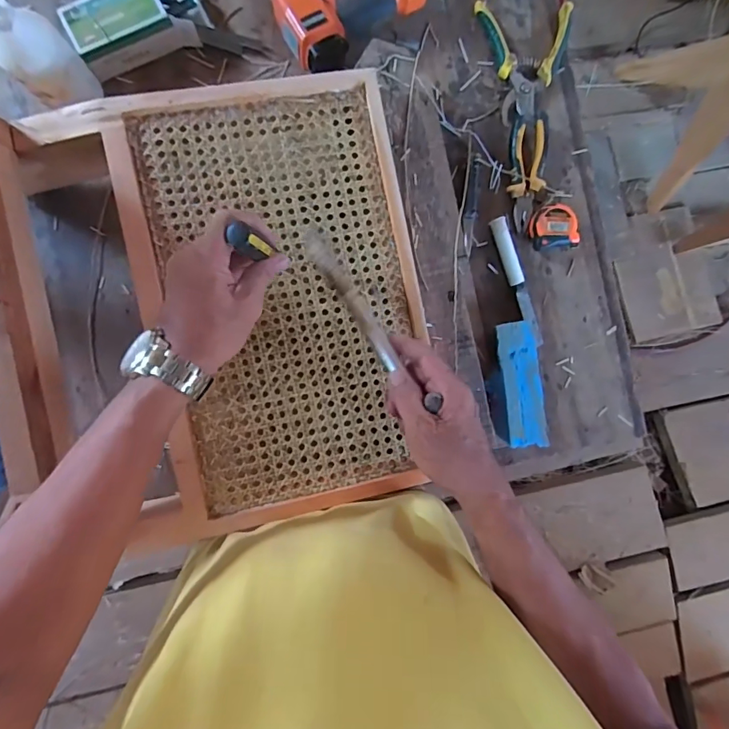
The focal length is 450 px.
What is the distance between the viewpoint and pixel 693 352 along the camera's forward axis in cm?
144.4

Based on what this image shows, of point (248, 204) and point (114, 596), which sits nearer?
point (248, 204)

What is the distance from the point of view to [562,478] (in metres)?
1.438

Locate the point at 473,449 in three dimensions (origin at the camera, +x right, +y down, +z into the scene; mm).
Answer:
(90, 70, 374)

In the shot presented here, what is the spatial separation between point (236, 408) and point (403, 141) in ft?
1.249

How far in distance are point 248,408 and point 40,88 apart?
0.441m

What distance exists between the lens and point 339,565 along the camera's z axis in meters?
0.319

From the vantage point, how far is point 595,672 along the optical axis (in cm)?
33.5

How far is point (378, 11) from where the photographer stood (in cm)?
61.7

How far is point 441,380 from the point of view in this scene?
38.9 cm

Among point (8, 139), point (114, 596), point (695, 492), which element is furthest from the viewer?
point (695, 492)

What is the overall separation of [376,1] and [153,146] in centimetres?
36.8

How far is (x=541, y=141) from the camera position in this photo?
63.4cm

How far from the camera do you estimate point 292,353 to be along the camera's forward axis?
52.0cm

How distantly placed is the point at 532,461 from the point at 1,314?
1.396m

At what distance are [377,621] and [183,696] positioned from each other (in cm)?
11.4

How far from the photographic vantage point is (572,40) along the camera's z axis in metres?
1.397

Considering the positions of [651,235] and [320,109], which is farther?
[651,235]

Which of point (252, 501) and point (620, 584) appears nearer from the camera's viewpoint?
point (252, 501)

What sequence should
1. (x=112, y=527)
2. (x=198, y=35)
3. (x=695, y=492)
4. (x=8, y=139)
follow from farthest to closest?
(x=695, y=492)
(x=198, y=35)
(x=8, y=139)
(x=112, y=527)

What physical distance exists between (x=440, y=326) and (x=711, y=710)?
1761mm

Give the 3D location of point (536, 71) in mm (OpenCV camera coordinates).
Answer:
(242, -413, 641)

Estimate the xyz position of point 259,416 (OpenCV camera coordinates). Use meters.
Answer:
(-0.119, 0.058, 0.513)
